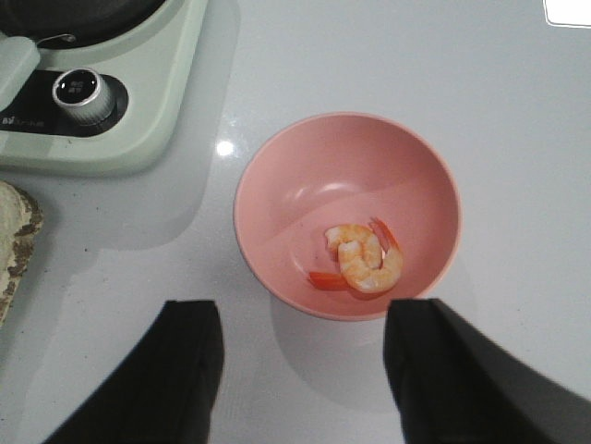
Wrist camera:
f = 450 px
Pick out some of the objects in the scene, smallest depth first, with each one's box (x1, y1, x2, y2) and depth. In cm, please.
1. cooked shrimp: [309, 218, 404, 293]; 29.9 cm
2. pink bowl: [235, 113, 461, 321]; 32.0 cm

